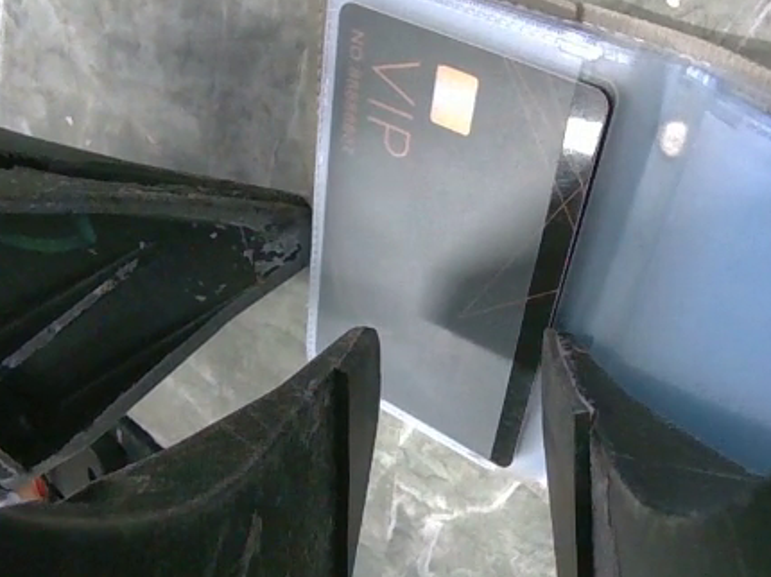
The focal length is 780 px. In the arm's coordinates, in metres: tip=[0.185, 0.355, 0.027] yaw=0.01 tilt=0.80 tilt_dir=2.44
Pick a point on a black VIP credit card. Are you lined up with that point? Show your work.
Black VIP credit card: at (461, 137)
Going straight down, the gripper lands at: (475, 342)
Offset right in the picture ≈ -0.001 m
Offset up in the picture ≈ 0.041 m
Picture right, in the arm's axes = (cos(yaw), sin(yaw)) = (cos(0.01), sin(0.01)) = (1.000, 0.010)
Picture up, in the arm's axes = (-sin(yaw), cos(yaw)) = (-0.010, 1.000)
Move = offset right × picture right + offset up × picture up = -0.001 × (1.000, 0.010) + 0.041 × (-0.010, 1.000) = (-0.001, 0.041) m
Goal = tip + move = (0.185, 0.355) + (-0.001, 0.041) = (0.184, 0.396) m
Length of the move = √((-0.001)² + 0.041²) = 0.041 m
Lined up (within 0.02 m)? 0.041 ≥ 0.02, so no
